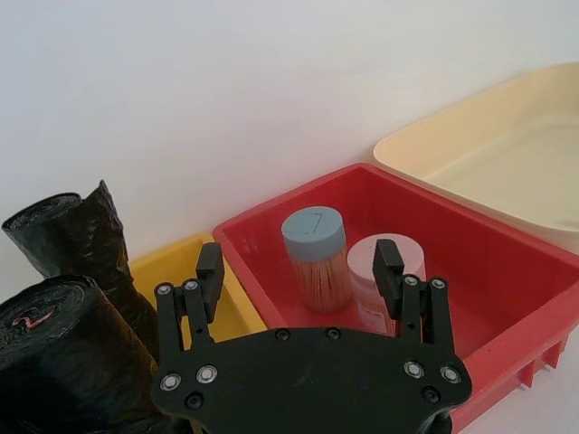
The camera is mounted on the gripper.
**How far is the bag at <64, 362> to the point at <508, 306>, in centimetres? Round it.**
It comes to 28 centimetres.

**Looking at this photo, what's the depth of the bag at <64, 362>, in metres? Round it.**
Depth: 0.12 metres.

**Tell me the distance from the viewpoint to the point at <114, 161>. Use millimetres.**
It's roughly 303 millimetres from the lens.

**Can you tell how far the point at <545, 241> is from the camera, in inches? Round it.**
Estimated at 9 inches.

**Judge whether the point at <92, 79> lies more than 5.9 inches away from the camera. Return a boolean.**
True

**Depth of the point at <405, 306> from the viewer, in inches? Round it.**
Around 5 inches.

